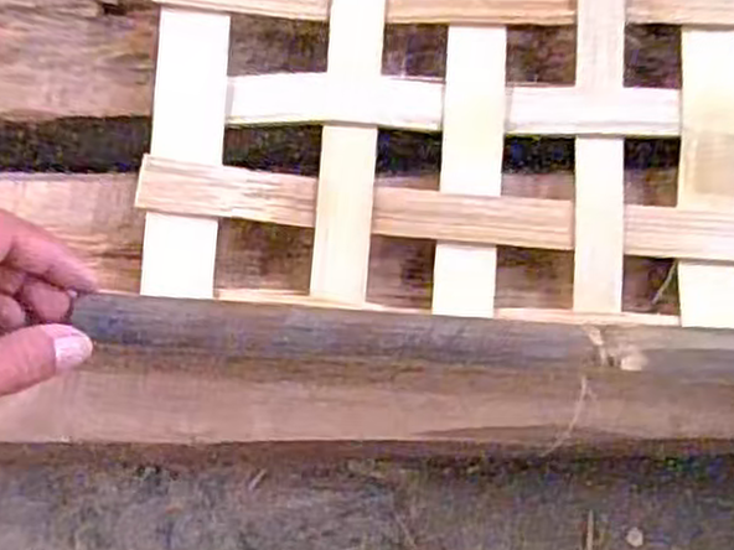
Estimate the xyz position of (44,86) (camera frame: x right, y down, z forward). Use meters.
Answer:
(-0.141, -0.081, 0.414)

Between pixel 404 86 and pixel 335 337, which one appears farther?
pixel 404 86

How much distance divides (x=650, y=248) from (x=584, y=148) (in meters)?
0.050

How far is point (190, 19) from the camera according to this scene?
1.326ft

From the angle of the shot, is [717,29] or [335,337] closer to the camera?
[335,337]

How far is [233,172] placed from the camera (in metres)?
0.383

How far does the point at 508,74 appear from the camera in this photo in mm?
404

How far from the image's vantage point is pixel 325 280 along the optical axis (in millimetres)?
371

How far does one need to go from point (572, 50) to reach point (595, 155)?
4.8cm

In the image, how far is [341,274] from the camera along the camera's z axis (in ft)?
1.221

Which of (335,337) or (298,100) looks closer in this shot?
(335,337)

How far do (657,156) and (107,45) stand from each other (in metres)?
0.244

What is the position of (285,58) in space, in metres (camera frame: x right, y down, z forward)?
(-0.034, -0.090, 0.404)

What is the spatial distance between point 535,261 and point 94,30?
0.721ft

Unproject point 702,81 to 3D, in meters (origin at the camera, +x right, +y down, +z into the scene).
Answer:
(0.141, -0.080, 0.394)

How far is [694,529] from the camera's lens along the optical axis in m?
0.399

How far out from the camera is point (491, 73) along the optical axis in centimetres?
39.8

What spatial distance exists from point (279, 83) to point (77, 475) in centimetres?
19.7

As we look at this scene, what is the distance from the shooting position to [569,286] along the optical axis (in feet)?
1.224

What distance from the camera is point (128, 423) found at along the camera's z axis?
14.40 inches

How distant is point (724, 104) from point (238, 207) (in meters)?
0.206
